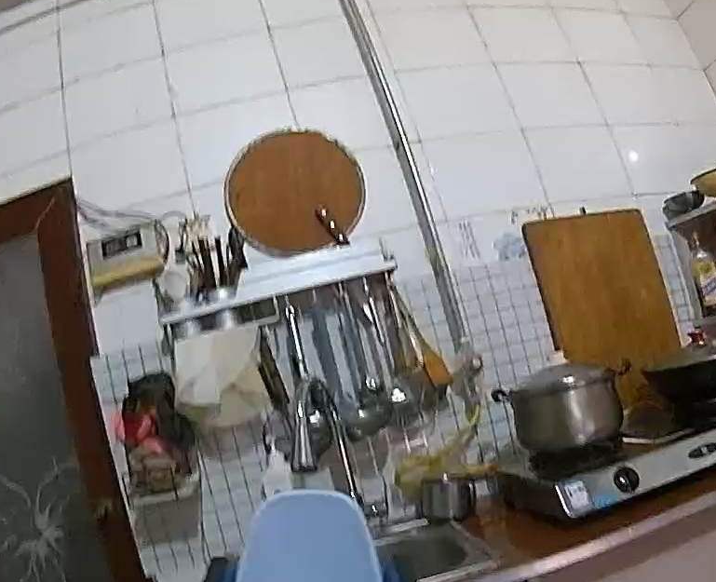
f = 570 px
By my estimate, the spot at (x=647, y=171) is 1.70m from the camera.
By my estimate, the spot at (x=435, y=218) is 1.56m from the camera.
By my estimate, the spot at (x=360, y=498) is 1.29m from the camera.
By my estimate, the spot at (x=519, y=509) is 1.15m from the camera.
By my estimate, the spot at (x=6, y=58) is 1.57m from the camera.
By my estimate, the spot at (x=681, y=166) is 1.73m from the camera.
The direct distance between the spot at (x=6, y=58) and the spot at (x=486, y=101) works out to 1.55m.
